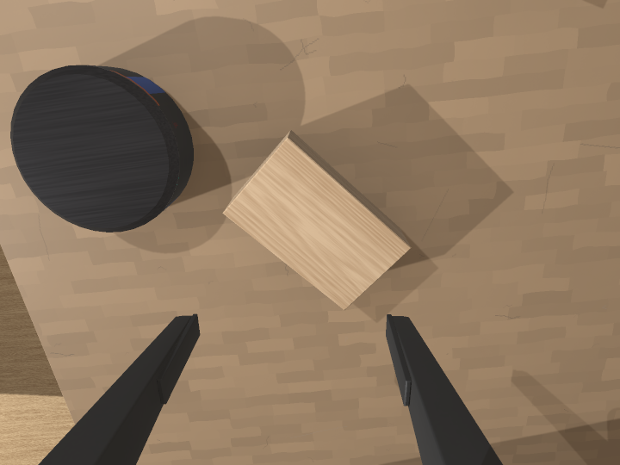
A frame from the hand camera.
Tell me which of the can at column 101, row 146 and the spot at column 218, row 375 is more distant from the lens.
spot at column 218, row 375

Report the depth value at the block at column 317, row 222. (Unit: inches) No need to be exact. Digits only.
8

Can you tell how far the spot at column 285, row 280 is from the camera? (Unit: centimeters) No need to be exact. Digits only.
26

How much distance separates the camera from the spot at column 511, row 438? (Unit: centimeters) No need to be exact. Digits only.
31

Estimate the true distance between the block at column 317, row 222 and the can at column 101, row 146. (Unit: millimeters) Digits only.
115

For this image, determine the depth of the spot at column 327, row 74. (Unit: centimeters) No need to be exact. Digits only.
22

